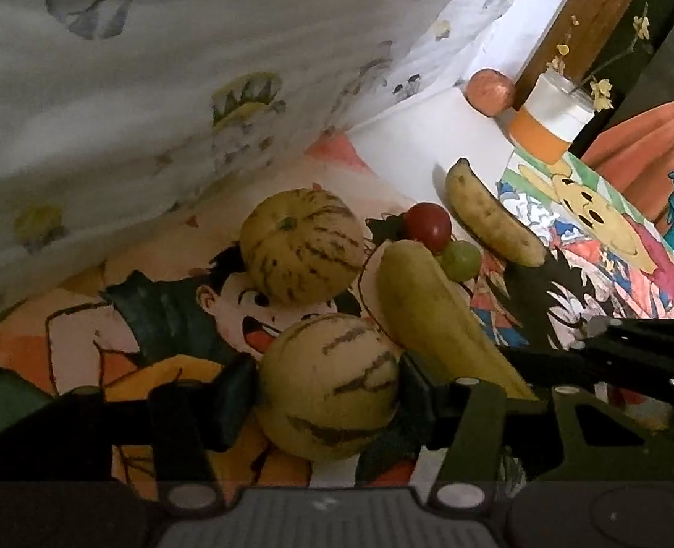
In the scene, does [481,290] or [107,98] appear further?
[481,290]

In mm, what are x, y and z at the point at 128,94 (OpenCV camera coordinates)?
(-52, -44, 100)

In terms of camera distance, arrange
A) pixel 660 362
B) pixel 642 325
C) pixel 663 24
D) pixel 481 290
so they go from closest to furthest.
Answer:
pixel 660 362
pixel 642 325
pixel 481 290
pixel 663 24

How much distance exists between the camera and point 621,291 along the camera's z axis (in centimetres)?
37.4

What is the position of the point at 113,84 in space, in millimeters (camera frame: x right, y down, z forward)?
(-53, -45, 94)

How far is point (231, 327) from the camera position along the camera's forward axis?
18.7 cm

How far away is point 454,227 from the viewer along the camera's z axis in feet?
1.071

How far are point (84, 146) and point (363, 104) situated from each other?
198mm

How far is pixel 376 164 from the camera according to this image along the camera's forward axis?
0.334 metres

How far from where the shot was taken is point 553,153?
0.509 meters

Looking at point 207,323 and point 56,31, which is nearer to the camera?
point 56,31

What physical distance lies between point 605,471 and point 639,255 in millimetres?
526

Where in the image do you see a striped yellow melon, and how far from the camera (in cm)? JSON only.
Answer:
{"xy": [328, 389], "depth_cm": 13.1}

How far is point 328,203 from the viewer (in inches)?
7.60

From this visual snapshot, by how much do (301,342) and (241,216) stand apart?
10.8 cm

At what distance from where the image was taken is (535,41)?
0.532 m

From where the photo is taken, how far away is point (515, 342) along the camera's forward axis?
0.264m

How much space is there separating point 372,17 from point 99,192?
0.449ft

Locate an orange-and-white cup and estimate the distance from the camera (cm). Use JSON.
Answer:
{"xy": [551, 120], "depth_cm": 47.8}
